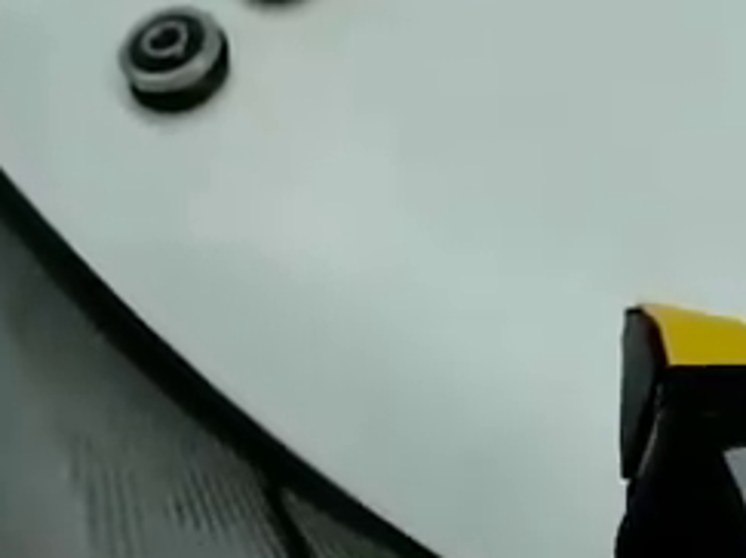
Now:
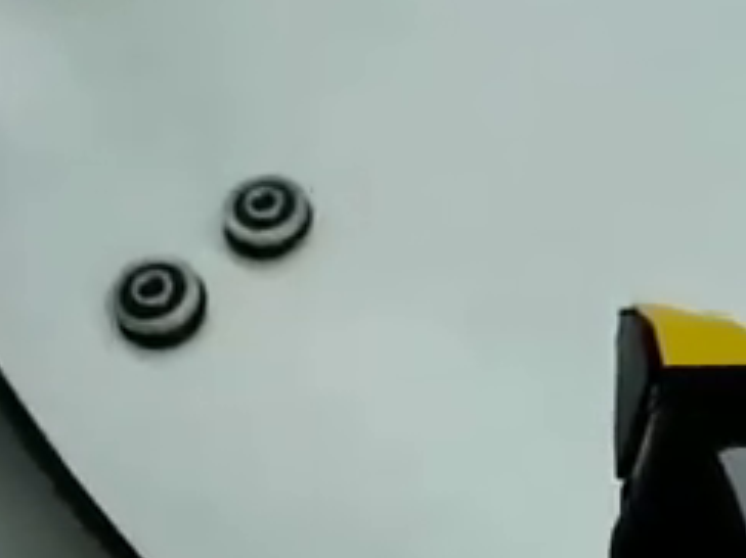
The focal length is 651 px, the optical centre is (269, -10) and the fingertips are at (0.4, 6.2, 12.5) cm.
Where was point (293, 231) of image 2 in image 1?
out of view
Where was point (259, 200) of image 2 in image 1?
out of view
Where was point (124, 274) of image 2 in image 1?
[132, 32]
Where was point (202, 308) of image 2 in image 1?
[223, 57]
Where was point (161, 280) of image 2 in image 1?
[174, 31]
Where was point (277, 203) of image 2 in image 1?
out of view
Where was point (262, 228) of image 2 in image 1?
out of view
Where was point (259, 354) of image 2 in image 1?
[285, 115]
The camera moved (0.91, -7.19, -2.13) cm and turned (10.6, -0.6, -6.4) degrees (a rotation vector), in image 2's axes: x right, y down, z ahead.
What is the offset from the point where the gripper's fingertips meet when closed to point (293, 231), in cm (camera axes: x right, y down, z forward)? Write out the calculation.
Same point in image 1: out of view, so can't triangulate
Estimated depth ≈ 29.0 cm
Right of the camera ≈ 1.1 cm
Down from the camera ≈ 11.3 cm
From the fingertips = (right, down, depth) - fingertips = (1.1, 11.3, 29.0) - (0.4, 6.2, 12.5) = (0.7, 5.1, 16.5) cm
Would closing now pinch that exact spot? no
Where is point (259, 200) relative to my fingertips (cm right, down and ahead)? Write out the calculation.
Same point in image 1: out of view, so can't triangulate
Estimated depth ≈ 30.6 cm
Right of the camera ≈ -0.5 cm
Down from the camera ≈ 10.3 cm
From the fingertips = (right, down, depth) - fingertips = (-0.5, 10.3, 30.6) - (0.4, 6.2, 12.5) = (-0.9, 4.1, 18.1) cm
Would closing now pinch that exact spot? no
